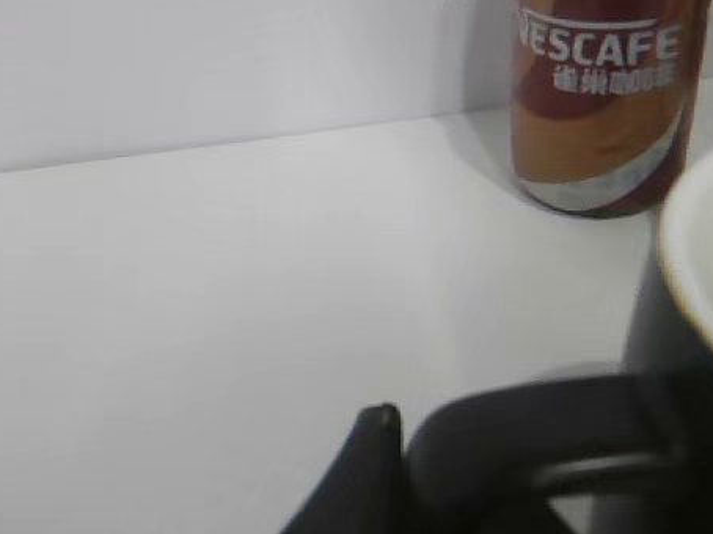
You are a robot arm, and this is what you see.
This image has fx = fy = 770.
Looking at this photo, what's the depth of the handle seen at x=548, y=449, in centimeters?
8.5 centimeters.
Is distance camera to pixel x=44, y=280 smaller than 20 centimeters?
No.
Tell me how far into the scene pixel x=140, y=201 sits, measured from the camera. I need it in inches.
11.3 inches.
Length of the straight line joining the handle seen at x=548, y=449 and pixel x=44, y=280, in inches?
8.1 inches.
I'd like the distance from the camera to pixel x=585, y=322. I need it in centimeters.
20.8 centimeters.
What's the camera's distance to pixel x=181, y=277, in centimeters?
24.6 centimeters.
